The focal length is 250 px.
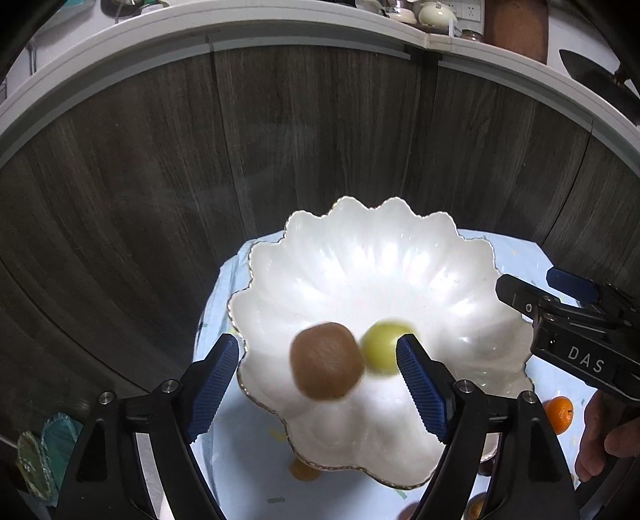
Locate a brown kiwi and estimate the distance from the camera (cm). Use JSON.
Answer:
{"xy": [326, 362], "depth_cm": 16.5}

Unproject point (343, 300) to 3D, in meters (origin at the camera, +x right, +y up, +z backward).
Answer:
(0.029, -0.031, -0.265)

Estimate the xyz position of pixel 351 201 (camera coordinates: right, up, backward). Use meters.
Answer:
(0.040, 0.081, -0.270)

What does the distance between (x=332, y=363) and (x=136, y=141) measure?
0.315 m

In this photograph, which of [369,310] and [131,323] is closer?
[369,310]

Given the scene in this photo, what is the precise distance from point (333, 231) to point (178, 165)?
21.7 cm

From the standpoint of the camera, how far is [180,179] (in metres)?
0.273

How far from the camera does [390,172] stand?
0.537 m

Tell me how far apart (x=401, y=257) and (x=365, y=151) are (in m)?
0.277

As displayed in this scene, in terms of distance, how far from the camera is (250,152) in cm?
31.4

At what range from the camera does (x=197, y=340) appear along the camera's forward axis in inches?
9.21

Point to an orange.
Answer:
[560, 414]

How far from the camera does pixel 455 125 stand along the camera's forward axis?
39.1 cm

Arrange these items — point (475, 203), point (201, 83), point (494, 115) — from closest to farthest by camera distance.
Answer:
point (201, 83)
point (494, 115)
point (475, 203)

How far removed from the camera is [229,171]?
31.2 cm

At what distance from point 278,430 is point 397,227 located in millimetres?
250

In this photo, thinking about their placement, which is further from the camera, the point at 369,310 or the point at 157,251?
the point at 157,251

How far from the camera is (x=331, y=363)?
0.165 meters

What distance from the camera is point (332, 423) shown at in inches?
6.48

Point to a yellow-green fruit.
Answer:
(382, 346)

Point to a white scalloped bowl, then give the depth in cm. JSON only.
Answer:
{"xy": [360, 256], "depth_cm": 28.4}
